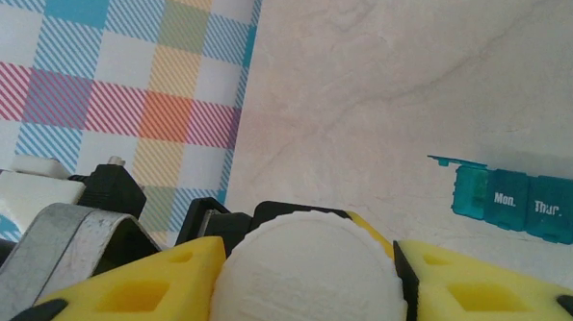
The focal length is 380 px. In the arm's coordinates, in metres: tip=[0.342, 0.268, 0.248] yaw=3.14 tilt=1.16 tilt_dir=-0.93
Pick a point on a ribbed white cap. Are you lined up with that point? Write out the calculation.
Ribbed white cap: pixel (308, 297)
Spot straight below the gripper: (309, 258)
Gap right in the picture ≈ 0.011 m
Gap up in the picture ≈ -0.008 m
Picture right, in the arm's axes = (cos(yaw), sin(yaw)) = (cos(3.14), sin(3.14)) = (-1.000, 0.002)
Picture up, in the arm's axes = (-sin(yaw), cos(yaw)) = (-0.002, -1.000)
Move = gap right × picture right + gap up × picture up = 0.011 × (-1.000, 0.002) + (-0.008) × (-0.002, -1.000) = (-0.011, 0.008) m
Goal = tip + move = (0.342, 0.268) + (-0.011, 0.008) = (0.331, 0.276) m
Length of the move = √((-0.011)² + 0.008²) = 0.014 m
Lined up (within 0.02 m)? 0.014 < 0.02, so yes
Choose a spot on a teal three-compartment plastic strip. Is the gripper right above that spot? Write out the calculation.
Teal three-compartment plastic strip: pixel (520, 206)
Spot straight below the gripper: (309, 258)
Gap right in the picture ≈ -0.047 m (measured parallel to the ground, though from here the point appears right of the landing spot)
Gap up in the picture ≈ 0.032 m
Picture right, in the arm's axes = (cos(yaw), sin(yaw)) = (cos(3.14), sin(3.14)) = (-1.000, 0.002)
Picture up, in the arm's axes = (-sin(yaw), cos(yaw)) = (-0.002, -1.000)
Move = gap right × picture right + gap up × picture up = -0.047 × (-1.000, 0.002) + 0.032 × (-0.002, -1.000) = (0.047, -0.032) m
Goal = tip + move = (0.342, 0.268) + (0.047, -0.032) = (0.389, 0.236) m
Length of the move = √(0.047² + (-0.032)²) = 0.057 m
Lined up (within 0.02 m)? 0.057 ≥ 0.02, so no
